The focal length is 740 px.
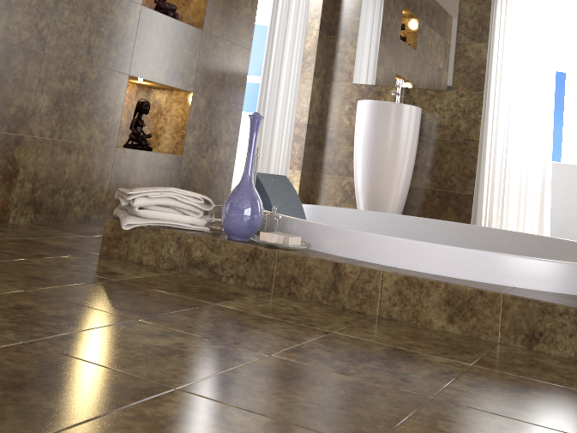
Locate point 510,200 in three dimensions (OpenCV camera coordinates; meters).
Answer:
(1.50, -0.11, 5.17)

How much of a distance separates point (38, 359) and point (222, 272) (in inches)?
43.2

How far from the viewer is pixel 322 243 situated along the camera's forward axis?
247 cm

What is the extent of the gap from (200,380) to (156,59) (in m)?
2.70

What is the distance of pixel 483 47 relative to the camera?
5220 millimetres

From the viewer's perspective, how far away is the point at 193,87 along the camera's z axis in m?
4.16

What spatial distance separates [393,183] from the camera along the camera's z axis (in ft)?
16.9

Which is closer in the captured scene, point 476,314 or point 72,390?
point 72,390

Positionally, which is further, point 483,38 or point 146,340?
point 483,38

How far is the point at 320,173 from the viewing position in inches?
228

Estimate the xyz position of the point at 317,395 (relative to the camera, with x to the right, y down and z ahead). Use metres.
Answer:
(0.05, 0.29, 1.39)

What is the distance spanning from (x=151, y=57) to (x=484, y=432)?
288cm

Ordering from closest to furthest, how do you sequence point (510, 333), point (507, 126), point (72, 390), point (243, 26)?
point (72, 390) < point (510, 333) < point (243, 26) < point (507, 126)

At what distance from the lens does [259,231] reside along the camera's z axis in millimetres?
2629

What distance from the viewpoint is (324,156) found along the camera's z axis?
227 inches

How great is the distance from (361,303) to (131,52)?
77.9 inches

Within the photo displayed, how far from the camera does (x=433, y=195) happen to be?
5.41 meters

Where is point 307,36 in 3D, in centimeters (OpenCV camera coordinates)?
(15, -135, 560)

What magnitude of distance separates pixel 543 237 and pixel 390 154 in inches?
60.3

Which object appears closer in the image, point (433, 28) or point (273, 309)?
point (273, 309)

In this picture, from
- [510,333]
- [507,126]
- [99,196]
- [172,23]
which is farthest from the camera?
[507,126]

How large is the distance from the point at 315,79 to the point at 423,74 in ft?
2.69

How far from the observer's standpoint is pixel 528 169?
5.08 meters
